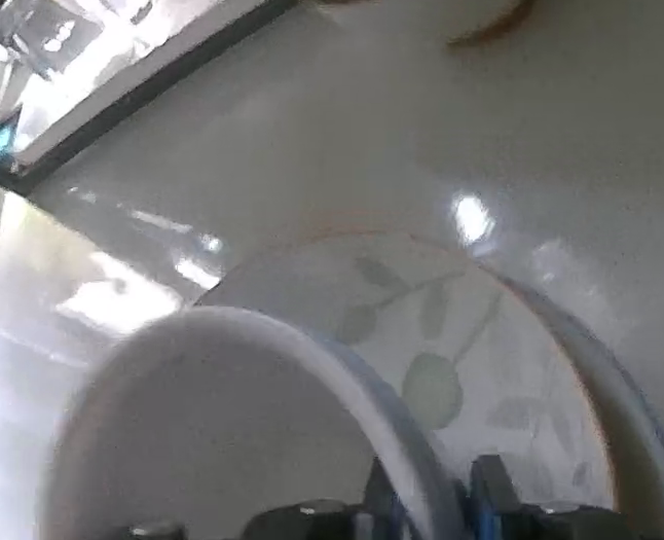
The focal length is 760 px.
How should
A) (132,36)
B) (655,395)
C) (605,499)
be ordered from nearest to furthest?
(605,499) → (655,395) → (132,36)

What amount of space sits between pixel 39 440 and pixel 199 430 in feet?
0.77

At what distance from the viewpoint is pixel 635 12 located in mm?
261

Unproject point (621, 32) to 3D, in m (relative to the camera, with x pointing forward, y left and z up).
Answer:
(0.261, -0.107, 0.091)

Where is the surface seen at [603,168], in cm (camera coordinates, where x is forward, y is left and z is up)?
(24.2, -9.1, 3.5)

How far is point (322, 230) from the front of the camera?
1.015 feet

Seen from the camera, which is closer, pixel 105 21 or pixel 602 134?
pixel 602 134

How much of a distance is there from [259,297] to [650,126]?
0.14 metres

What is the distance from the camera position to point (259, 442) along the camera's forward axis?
18.1cm

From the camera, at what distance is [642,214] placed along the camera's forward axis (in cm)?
22.6

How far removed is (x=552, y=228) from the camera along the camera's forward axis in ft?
0.80

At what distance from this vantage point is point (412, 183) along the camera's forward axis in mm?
290

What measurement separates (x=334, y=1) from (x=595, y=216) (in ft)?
0.39

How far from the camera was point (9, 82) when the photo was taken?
58.7 centimetres

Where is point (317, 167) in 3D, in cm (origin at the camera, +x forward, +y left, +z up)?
(32.7, 0.7, 4.5)

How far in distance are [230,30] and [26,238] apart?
196mm

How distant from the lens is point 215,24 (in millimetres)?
404

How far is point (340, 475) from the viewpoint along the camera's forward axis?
17.8 cm

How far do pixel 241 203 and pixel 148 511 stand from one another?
7.52 inches

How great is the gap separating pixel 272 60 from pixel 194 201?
8.4 cm

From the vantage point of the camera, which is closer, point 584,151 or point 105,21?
point 584,151

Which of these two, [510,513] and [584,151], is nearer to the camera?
[510,513]

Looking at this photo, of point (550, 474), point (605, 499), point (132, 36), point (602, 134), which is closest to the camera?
point (605, 499)
